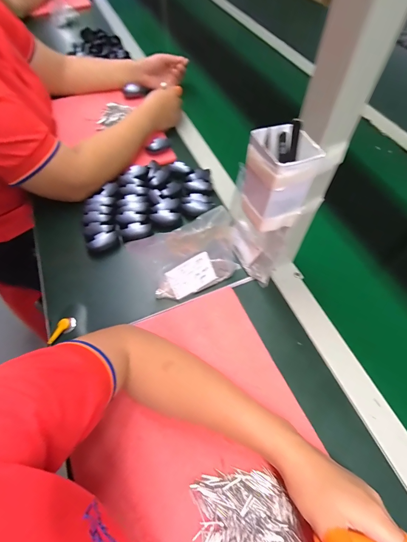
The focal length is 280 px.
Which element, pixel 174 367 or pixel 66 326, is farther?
pixel 66 326

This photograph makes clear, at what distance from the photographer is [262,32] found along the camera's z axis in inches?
40.52

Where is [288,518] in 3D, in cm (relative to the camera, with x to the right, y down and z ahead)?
(8.9, 26.0, 29.5)

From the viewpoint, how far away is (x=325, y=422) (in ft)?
1.155

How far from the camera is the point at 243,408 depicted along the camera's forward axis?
12.11 inches

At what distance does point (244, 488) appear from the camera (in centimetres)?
30.8

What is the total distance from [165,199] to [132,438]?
378 millimetres

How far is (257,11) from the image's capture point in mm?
1557

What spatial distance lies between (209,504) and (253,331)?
7.95 inches

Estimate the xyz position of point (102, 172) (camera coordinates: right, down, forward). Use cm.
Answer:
(-19.9, -19.4, 55.3)

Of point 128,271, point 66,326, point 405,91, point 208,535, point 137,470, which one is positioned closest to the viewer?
point 208,535

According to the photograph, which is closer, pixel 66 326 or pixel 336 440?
pixel 336 440

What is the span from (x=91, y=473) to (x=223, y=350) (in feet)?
0.671

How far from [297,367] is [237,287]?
14.4 cm

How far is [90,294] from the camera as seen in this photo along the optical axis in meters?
0.459

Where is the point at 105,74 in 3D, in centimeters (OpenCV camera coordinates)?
(-28.3, -57.2, 81.9)

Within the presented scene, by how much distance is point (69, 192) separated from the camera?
518mm

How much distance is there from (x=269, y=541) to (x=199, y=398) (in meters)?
0.153

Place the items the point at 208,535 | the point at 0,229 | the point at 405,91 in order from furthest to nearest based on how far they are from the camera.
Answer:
1. the point at 405,91
2. the point at 0,229
3. the point at 208,535

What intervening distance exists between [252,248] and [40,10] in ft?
4.432

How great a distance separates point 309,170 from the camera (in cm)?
27.9

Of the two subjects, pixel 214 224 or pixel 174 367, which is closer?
pixel 174 367

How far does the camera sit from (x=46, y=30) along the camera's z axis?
112.1 centimetres
